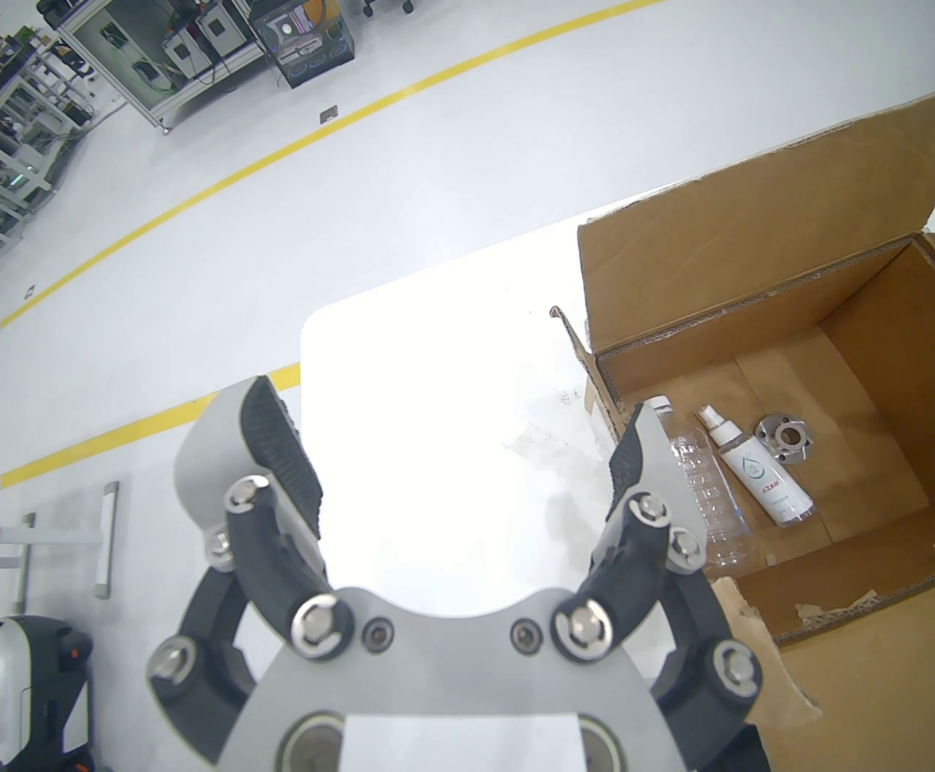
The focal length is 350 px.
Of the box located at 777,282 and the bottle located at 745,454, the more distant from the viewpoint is the bottle.
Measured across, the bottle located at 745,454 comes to 39 millimeters.
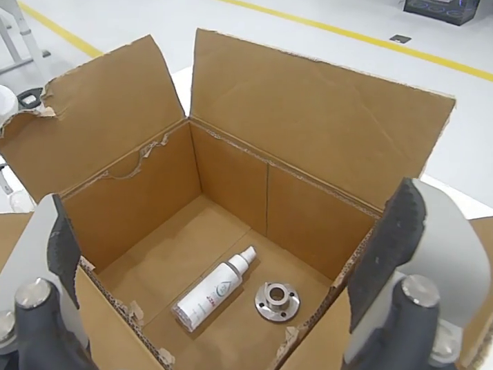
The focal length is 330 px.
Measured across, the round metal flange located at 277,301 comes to 57 millimeters.
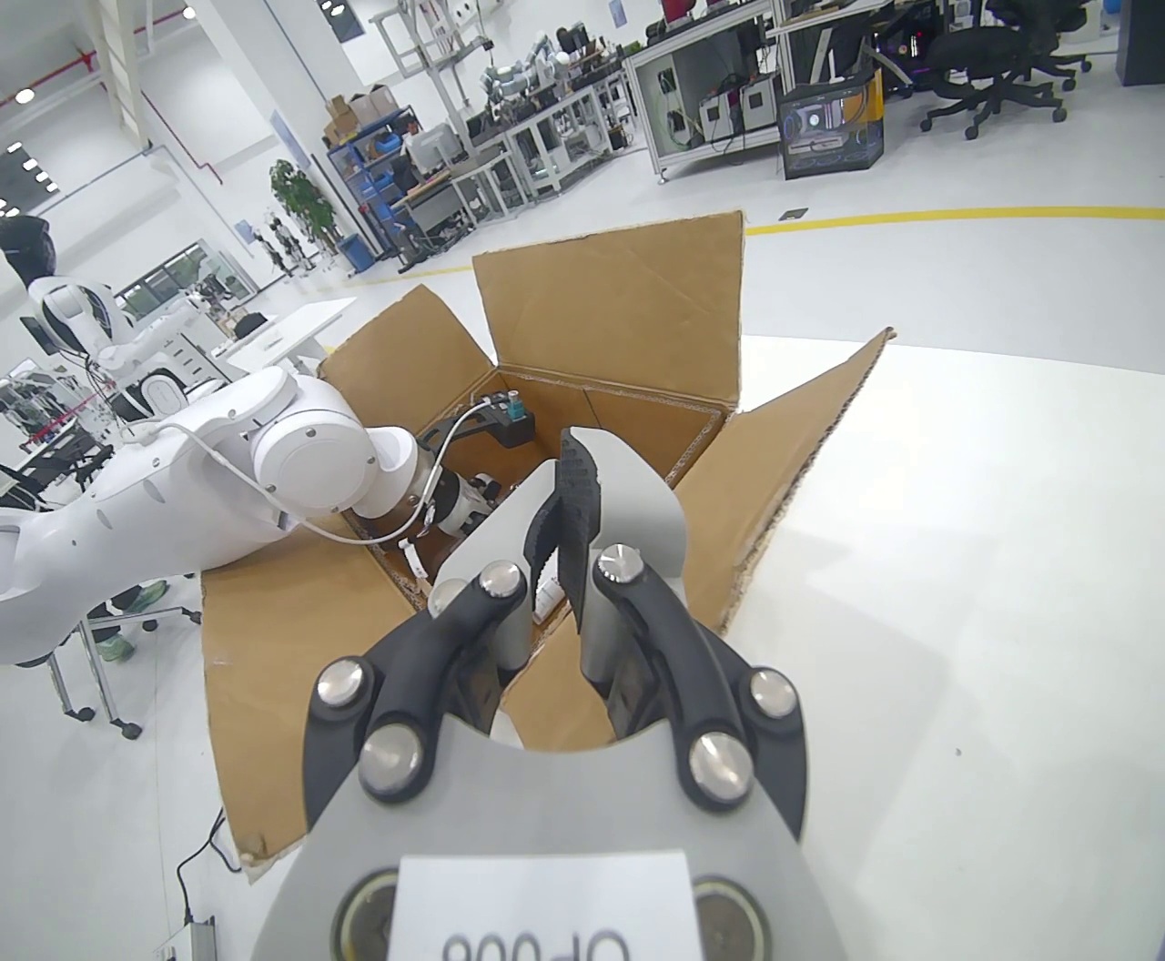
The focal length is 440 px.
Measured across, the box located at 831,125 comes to 504 millimeters.
